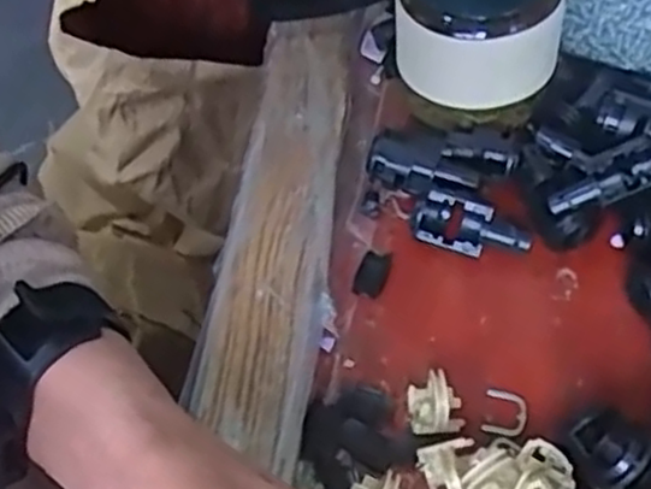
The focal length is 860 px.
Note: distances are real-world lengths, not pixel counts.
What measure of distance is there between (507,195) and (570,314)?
2.59 inches

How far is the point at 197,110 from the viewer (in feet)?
2.497

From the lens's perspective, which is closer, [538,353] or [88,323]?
[88,323]

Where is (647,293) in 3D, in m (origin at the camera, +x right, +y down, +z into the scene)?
(0.137, 0.021, 0.370)

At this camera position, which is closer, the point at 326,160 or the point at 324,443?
the point at 324,443

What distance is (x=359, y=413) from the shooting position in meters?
0.354

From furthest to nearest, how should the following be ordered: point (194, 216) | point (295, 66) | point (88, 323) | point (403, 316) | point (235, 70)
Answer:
1. point (194, 216)
2. point (235, 70)
3. point (295, 66)
4. point (403, 316)
5. point (88, 323)

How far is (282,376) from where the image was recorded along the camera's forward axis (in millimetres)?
352

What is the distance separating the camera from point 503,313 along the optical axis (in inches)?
15.20

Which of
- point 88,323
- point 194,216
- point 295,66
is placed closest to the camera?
point 88,323

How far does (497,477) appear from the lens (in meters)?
0.330

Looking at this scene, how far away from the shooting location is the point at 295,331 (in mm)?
364

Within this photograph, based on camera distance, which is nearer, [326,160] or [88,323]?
[88,323]

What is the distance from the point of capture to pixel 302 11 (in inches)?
18.50

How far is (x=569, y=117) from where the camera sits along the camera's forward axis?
414 mm

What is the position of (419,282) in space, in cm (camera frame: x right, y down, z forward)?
(4.3, 1.7, 39.7)

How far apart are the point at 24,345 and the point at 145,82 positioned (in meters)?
0.450

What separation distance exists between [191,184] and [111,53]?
0.184 m

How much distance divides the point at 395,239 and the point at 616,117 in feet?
0.381

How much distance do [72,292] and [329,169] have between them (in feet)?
0.473

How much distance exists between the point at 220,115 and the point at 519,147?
41.3 centimetres

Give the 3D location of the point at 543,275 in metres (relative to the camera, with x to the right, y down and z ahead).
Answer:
(0.099, 0.014, 0.395)

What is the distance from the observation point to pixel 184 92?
74.2 cm
